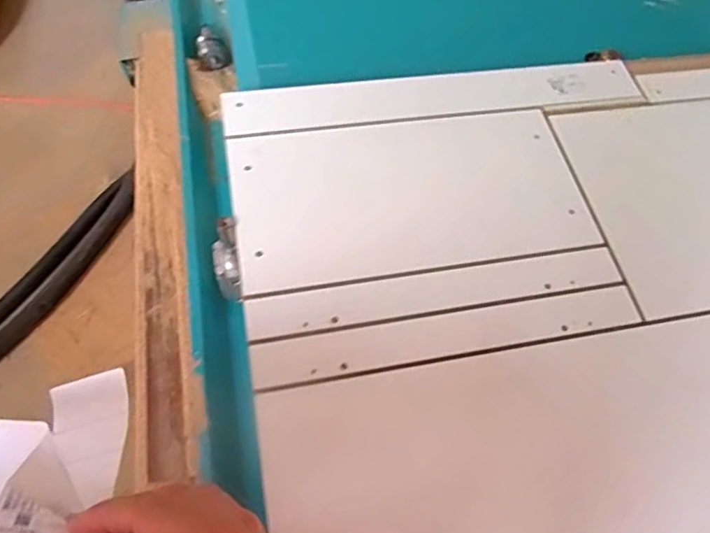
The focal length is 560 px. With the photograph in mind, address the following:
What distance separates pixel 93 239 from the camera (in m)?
1.587

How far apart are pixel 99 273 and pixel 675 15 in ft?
4.894

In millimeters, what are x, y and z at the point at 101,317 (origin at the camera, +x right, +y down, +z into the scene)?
(-681, 136, 1519)

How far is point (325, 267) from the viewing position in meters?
0.649

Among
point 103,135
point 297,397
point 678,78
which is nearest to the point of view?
point 297,397

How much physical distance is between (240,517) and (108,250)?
4.758ft

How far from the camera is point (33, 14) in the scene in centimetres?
206.5

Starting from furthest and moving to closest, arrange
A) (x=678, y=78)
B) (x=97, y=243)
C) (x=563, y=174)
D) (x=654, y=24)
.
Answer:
(x=97, y=243) → (x=654, y=24) → (x=678, y=78) → (x=563, y=174)

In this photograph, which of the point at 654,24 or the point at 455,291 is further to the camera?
the point at 654,24

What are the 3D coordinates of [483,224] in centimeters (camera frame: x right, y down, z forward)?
(16.1, -5.3, 69.5)

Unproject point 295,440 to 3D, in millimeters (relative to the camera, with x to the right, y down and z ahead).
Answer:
(-57, 165, 535)

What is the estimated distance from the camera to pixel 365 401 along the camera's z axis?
22.03 inches

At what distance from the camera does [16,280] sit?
154.2 cm

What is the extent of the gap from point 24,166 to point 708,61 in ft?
5.814

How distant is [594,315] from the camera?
639mm

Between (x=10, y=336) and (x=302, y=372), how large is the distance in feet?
3.901

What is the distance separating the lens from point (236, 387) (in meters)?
0.704

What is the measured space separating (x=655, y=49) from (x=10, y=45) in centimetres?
213.0

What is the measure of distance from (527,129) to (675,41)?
1.502ft

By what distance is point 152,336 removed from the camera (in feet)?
3.448

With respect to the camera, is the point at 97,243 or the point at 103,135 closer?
the point at 97,243

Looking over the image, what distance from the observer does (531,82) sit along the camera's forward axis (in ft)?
2.680

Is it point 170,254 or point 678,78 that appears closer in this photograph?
point 678,78
